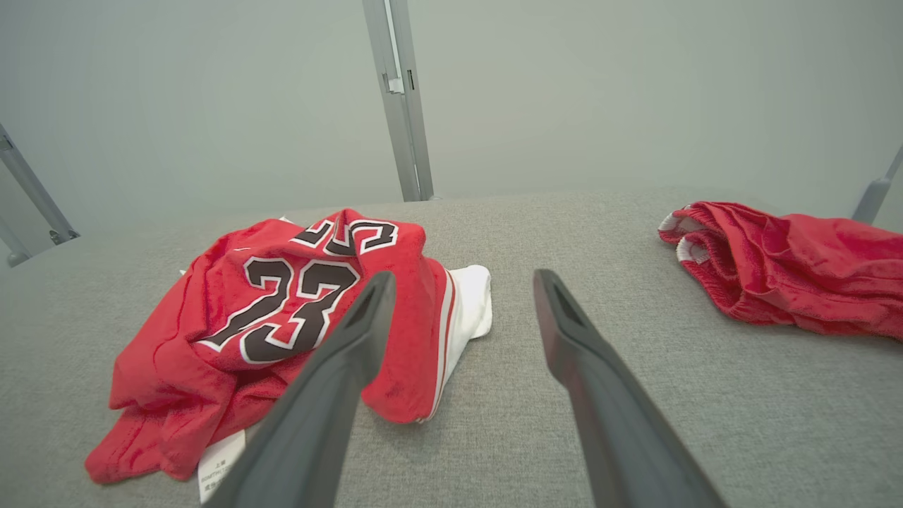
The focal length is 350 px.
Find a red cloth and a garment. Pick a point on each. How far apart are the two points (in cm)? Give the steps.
Red cloth: pixel (791, 275), depth ≈ 21.4 cm
Garment: pixel (282, 317), depth ≈ 21.5 cm
Difference across the image ≈ 32.3 cm
Depth difference = 21.5 − 21.4 = 0.1 cm
Total distance = √(difference across the image² + depth difference²) = √(32.3² + 0.1²) = 32.3 cm
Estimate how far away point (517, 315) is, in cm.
25.9
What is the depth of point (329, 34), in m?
0.635
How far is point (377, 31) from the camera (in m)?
0.628
